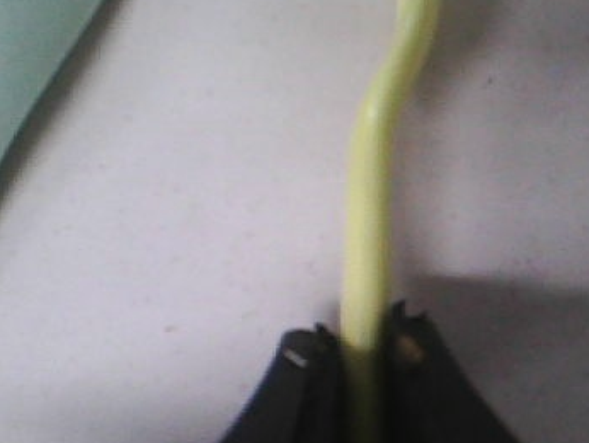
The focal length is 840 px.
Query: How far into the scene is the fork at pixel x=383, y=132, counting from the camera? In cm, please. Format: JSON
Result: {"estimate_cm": 13.1}
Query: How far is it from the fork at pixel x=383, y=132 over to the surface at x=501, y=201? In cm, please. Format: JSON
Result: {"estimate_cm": 2.3}
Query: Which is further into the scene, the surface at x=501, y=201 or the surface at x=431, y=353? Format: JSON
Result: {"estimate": "surface at x=501, y=201"}
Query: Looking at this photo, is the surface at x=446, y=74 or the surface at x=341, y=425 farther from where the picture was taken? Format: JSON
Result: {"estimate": "surface at x=446, y=74"}
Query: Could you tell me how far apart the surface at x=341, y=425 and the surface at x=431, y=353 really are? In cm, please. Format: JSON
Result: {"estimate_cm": 2.1}
